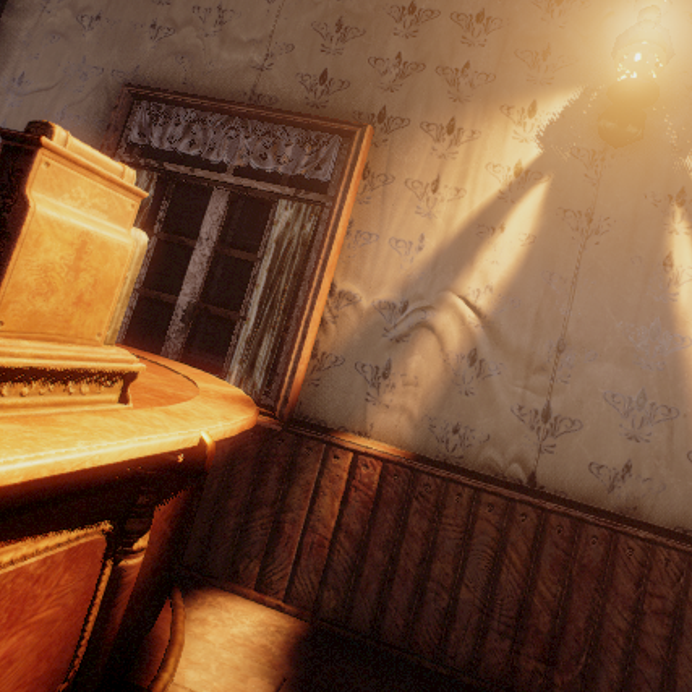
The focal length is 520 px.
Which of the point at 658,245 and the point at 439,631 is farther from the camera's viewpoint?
the point at 439,631

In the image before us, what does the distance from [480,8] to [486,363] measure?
196 centimetres

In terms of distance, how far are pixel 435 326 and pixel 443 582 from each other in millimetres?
1179

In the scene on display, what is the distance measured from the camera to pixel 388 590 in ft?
8.31

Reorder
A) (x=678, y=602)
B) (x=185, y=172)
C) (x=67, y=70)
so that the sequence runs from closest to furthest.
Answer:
1. (x=678, y=602)
2. (x=185, y=172)
3. (x=67, y=70)

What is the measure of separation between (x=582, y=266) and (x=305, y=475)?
5.61 feet

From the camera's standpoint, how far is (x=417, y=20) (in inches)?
107

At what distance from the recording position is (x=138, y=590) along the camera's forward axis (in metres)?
1.61

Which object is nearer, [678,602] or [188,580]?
[678,602]

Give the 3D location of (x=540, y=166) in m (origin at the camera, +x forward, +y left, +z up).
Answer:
(2.48, -1.00, 0.93)

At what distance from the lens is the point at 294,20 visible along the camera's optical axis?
9.65ft

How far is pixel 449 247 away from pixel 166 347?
1.64 m

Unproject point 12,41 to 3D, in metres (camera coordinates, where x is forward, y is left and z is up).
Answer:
(3.51, 2.16, 2.01)

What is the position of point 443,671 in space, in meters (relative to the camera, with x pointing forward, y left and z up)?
(2.44, -0.45, -1.43)

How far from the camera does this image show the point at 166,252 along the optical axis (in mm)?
4893

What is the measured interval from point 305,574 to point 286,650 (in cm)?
33

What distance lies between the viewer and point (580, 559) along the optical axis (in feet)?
7.52

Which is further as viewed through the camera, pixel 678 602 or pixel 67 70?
pixel 67 70

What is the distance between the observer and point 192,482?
5.83 feet

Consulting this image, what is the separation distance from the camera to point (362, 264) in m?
2.72

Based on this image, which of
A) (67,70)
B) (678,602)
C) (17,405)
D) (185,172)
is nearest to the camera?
(17,405)

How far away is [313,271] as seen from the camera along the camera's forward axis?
272 cm

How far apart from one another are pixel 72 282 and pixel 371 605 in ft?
6.55
